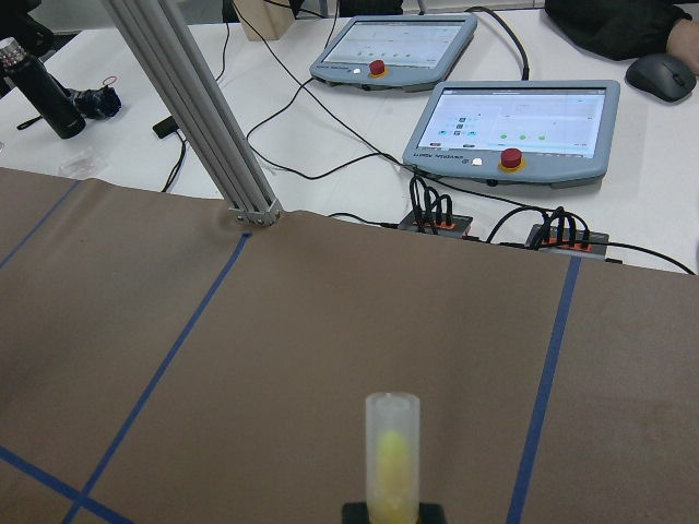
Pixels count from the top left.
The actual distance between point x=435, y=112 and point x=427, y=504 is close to 78 centimetres.
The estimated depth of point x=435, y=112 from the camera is 85 centimetres.
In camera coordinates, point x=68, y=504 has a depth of 51 centimetres.
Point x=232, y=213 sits 69 centimetres from the camera.
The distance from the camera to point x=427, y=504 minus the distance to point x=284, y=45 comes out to -105 centimetres.
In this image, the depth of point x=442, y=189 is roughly 78 centimetres.
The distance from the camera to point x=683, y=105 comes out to 76 centimetres.
